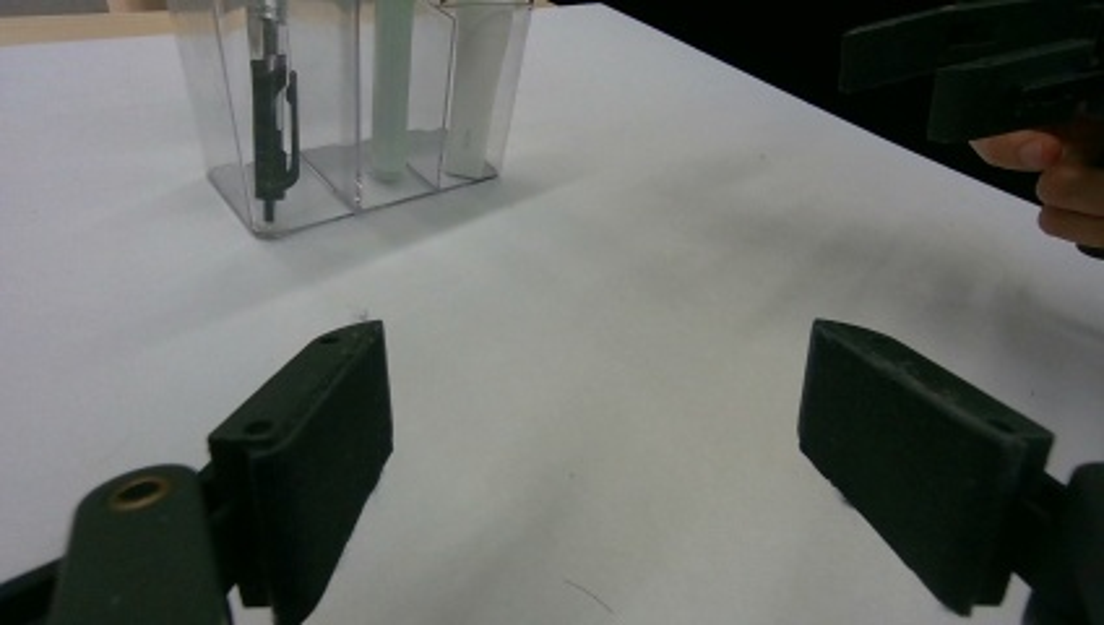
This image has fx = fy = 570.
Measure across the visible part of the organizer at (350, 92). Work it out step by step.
Real size ≈ 12.9 cm
Edge pixels: (196, 118), (509, 118)
Size in the image = 509 - 196 = 313 px
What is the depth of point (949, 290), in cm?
31.3
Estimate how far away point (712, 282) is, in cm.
26.9
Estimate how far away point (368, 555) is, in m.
0.145
